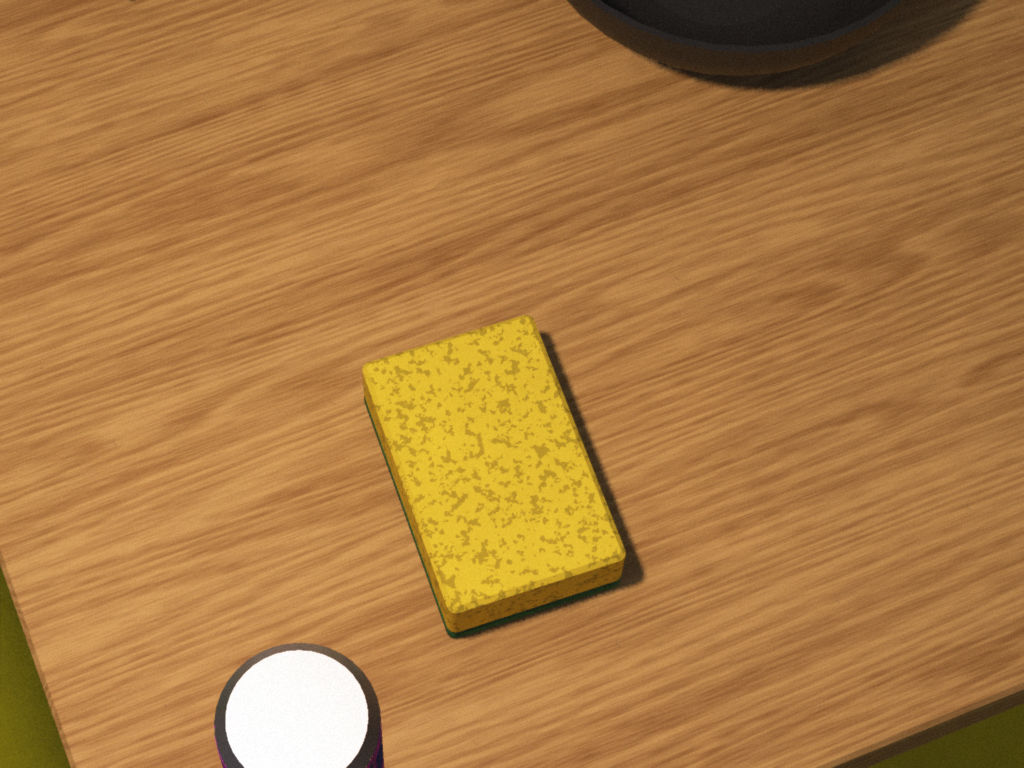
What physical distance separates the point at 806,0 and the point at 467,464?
0.273m

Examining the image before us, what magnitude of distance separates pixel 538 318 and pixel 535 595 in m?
0.129

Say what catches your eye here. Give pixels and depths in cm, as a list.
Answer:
- sponge [492,476]: 90.6 cm

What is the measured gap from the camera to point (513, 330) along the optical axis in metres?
0.932

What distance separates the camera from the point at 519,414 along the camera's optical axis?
0.917 m

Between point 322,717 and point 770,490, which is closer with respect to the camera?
point 322,717

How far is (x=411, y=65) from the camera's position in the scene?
101.9 centimetres

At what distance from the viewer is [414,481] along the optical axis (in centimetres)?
90.4

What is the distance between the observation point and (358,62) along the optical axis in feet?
3.343

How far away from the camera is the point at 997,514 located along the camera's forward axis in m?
0.939

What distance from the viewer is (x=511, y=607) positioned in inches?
35.41

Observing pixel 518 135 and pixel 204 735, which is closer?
pixel 204 735

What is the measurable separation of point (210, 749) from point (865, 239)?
1.114 feet

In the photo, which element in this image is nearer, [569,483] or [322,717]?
[322,717]

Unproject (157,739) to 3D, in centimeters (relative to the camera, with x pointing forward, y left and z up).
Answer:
(89.1, 13.2, -13.3)

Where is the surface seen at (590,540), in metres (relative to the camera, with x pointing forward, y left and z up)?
(0.896, -0.029, -0.059)

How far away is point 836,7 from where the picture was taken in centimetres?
102.3

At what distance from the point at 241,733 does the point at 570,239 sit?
30.7cm
